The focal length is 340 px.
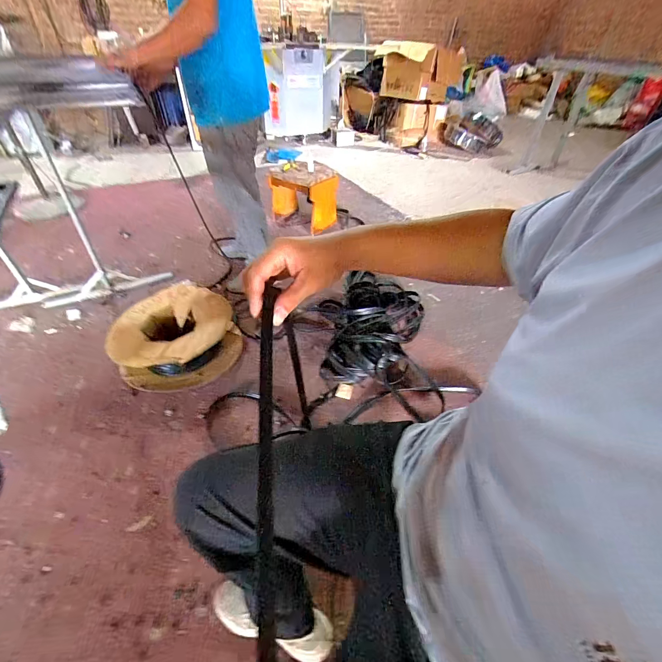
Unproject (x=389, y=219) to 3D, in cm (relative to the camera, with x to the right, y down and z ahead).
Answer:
(47.8, -90.7, 279.6)

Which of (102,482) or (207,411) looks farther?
(207,411)

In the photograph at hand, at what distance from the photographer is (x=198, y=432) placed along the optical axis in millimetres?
1211

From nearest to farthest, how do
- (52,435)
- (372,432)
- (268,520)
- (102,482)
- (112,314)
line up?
(268,520)
(372,432)
(102,482)
(52,435)
(112,314)

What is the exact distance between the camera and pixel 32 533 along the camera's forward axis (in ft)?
3.120

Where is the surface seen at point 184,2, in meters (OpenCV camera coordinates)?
(-0.478, -1.076, 1.123)

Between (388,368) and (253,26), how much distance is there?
1.304m

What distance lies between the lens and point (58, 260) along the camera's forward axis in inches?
80.17

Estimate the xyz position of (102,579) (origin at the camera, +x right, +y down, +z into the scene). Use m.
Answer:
(-0.589, 0.642, 0.886)

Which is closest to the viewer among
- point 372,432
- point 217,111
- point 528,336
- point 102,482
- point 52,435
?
point 528,336

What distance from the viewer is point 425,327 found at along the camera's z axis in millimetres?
1656

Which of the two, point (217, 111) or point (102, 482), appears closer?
point (102, 482)

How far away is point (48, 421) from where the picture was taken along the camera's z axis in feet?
4.121

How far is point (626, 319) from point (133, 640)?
111.5 cm

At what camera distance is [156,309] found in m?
1.437

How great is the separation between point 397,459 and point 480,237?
32.0cm

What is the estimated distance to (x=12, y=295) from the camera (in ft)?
5.754

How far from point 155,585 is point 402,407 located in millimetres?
896

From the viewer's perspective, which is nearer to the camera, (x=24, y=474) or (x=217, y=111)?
(x=24, y=474)

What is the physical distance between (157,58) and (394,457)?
1.952 m

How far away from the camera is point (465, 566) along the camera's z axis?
27.4 cm

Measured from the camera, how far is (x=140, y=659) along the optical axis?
29.90 inches

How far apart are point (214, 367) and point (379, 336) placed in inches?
28.35
